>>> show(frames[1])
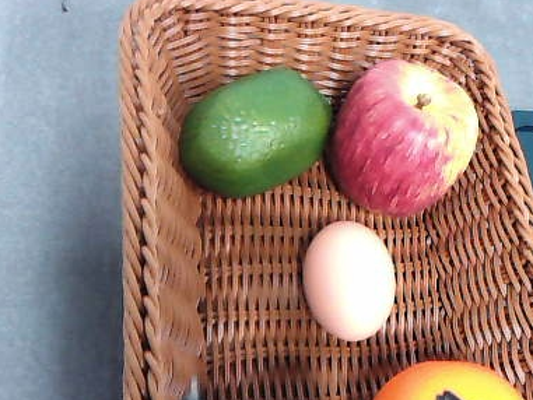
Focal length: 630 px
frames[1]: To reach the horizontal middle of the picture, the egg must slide left.
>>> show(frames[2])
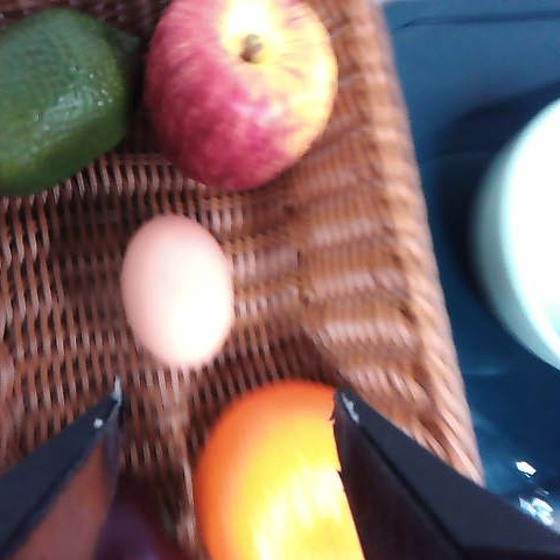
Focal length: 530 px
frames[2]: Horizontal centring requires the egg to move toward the right.
